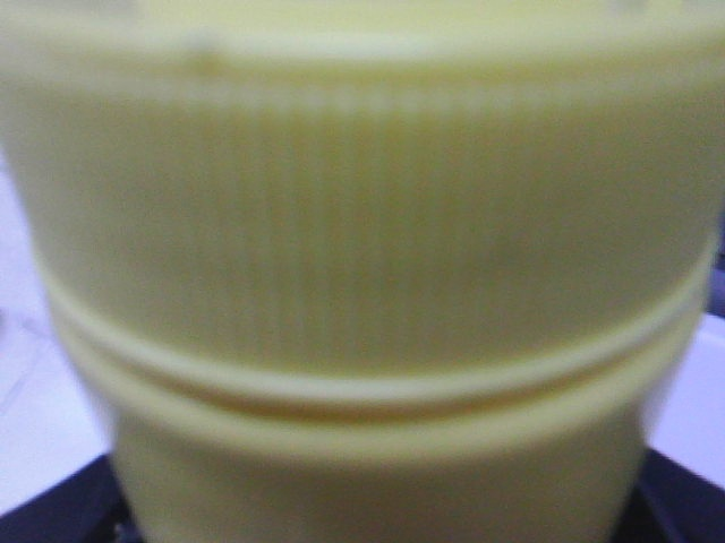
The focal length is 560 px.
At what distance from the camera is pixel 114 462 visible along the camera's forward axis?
0.107 meters

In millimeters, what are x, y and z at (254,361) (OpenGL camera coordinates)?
(-31, -31, -166)

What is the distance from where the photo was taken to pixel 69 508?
0.079 meters

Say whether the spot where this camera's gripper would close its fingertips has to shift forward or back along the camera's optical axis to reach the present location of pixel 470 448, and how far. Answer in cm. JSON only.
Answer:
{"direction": "back", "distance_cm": 3.2}

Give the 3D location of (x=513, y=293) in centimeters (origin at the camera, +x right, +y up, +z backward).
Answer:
(4.7, -1.1, -16.9)

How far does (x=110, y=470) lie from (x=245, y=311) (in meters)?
0.075

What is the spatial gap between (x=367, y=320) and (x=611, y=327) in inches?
4.26

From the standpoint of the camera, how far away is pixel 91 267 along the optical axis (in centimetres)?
18.2

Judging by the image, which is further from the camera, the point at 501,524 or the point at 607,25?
the point at 607,25

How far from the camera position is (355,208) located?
153 mm

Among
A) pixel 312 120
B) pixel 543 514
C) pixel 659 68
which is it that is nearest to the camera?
pixel 543 514

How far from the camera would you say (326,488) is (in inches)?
3.69

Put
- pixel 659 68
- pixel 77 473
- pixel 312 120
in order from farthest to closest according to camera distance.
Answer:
pixel 659 68 > pixel 312 120 > pixel 77 473

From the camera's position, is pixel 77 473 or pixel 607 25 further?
pixel 607 25

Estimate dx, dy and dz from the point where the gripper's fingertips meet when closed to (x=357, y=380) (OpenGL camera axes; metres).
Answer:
(-0.003, -0.002, -0.039)

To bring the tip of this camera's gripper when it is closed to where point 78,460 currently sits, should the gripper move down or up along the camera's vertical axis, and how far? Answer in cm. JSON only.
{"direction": "down", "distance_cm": 5.4}

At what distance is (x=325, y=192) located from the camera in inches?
6.03

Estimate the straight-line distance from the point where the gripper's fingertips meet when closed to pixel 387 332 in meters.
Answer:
0.044

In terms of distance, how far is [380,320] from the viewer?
0.520 feet

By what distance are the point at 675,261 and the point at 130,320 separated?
0.217 metres

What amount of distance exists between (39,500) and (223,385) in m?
0.086

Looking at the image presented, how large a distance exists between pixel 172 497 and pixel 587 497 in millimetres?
51

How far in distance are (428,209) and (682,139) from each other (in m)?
0.107

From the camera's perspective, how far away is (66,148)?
174 millimetres

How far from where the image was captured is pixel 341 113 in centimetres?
15.8

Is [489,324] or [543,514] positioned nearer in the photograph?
[543,514]

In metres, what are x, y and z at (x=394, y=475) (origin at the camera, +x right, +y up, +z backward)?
(0.008, -0.048, -0.123)
